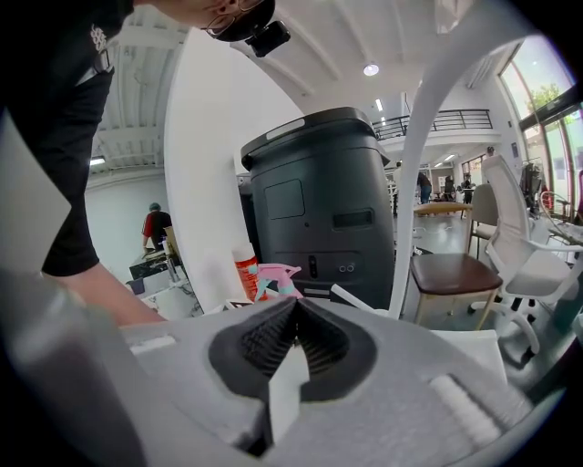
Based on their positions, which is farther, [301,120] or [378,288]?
[378,288]

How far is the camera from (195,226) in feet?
1.25

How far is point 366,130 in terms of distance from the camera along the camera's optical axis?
1.105 ft

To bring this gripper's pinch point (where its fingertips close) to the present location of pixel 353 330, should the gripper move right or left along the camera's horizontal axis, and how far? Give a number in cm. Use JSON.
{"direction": "right", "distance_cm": 3.8}

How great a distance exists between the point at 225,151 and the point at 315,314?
585 millimetres

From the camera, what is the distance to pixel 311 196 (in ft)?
1.40

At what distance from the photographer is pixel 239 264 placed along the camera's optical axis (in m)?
0.34

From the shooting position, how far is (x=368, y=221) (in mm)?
381

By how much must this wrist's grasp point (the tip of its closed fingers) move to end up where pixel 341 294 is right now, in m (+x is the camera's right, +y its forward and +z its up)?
(0.076, 0.078, -0.039)

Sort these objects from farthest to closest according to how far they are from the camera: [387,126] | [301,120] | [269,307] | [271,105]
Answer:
[387,126]
[271,105]
[301,120]
[269,307]

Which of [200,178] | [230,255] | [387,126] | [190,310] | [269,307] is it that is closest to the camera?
[269,307]

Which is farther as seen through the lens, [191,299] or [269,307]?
[191,299]

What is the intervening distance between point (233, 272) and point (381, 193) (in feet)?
1.88

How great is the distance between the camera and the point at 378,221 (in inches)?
14.81

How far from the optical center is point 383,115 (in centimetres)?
367.5

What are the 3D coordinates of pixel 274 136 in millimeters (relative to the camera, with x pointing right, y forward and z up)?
(-59, 371, 289)

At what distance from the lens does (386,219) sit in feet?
1.25

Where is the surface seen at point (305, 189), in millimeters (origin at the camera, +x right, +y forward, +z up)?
(38, 431, 133)

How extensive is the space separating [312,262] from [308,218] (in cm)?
15.5

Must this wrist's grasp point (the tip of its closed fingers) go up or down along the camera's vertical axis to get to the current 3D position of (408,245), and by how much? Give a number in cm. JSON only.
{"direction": "up", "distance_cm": 3.8}

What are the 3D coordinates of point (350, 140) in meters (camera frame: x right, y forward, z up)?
(0.169, 0.352, 0.269)

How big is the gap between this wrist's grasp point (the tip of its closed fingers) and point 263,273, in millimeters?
137

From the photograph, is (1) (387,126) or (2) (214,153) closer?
(2) (214,153)

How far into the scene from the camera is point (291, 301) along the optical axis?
0.315 ft

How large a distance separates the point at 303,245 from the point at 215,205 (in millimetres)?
339

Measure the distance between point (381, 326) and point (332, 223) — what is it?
14.80 inches

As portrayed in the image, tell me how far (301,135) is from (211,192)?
350mm
